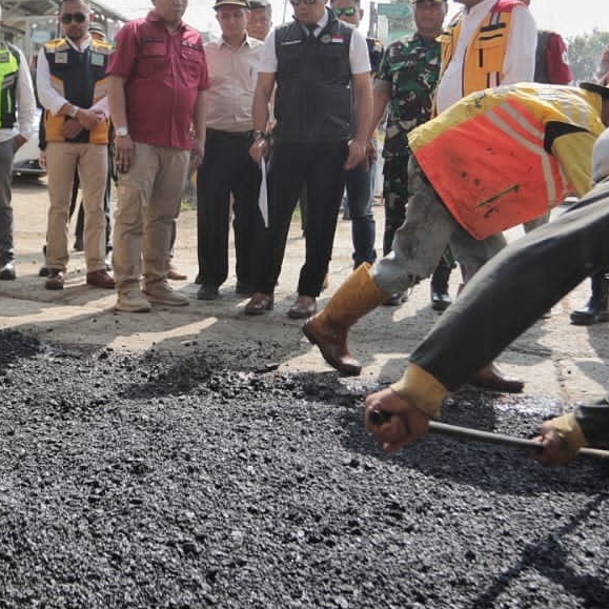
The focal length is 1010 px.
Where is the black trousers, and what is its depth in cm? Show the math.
Location: (319, 209)
Edges: (270, 293), (313, 142)
Size in the image = sqrt((313 - 270)^2 + (293 - 142)^2) = 157 px
True size ≈ 76.1 cm
Depth = focal length * true size / size in the image = 1010 * 76.1 / 157 = 489.6 cm
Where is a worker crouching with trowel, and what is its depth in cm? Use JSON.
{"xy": [485, 189], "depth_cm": 377.5}
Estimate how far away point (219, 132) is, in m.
5.513
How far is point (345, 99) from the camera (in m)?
4.850
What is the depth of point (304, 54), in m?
4.863
